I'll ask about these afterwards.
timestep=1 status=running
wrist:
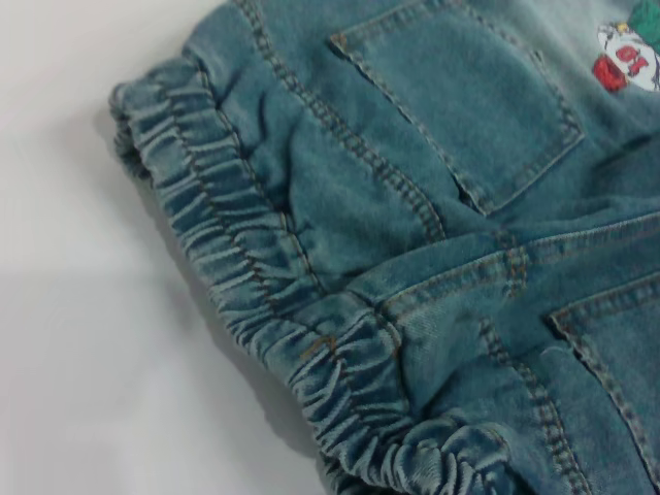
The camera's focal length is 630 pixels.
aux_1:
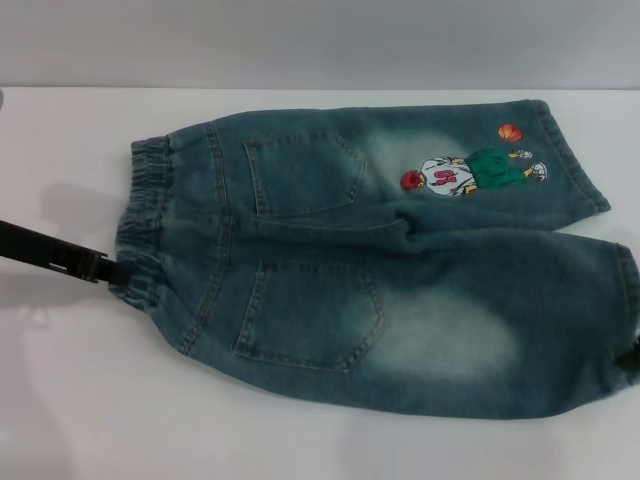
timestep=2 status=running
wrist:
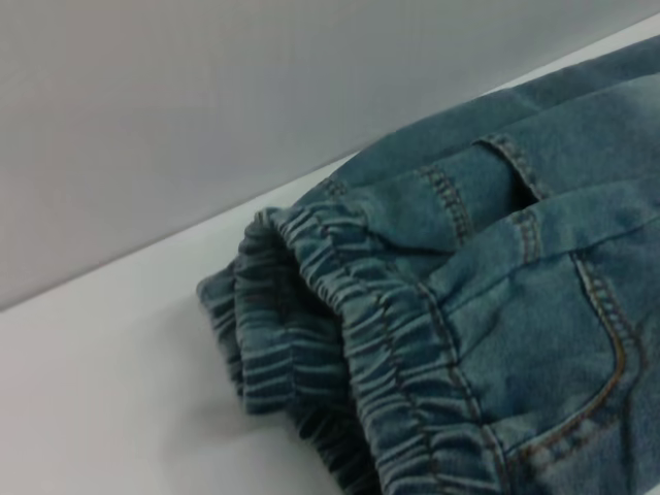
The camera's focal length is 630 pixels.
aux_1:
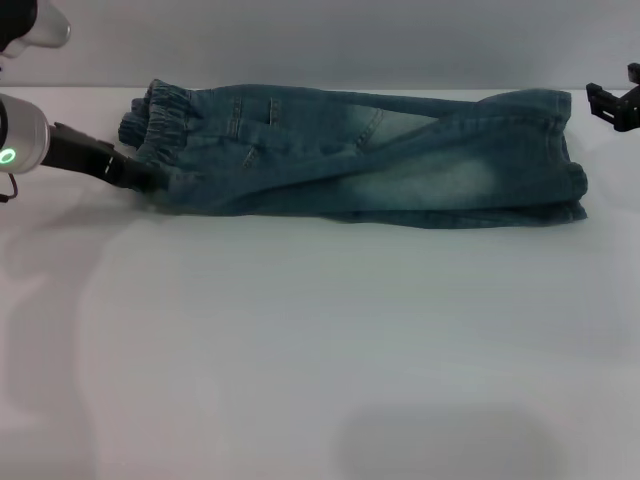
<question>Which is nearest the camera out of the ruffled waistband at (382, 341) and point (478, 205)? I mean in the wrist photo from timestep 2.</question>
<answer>the ruffled waistband at (382, 341)</answer>
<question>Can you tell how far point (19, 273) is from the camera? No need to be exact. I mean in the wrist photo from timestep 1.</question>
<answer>approx. 256 mm</answer>
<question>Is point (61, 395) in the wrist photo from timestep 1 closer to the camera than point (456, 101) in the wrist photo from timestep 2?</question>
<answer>yes</answer>
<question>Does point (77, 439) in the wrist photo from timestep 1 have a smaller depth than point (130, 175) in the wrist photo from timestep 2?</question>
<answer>yes</answer>
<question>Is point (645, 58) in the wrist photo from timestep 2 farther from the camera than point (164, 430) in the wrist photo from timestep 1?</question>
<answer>yes</answer>
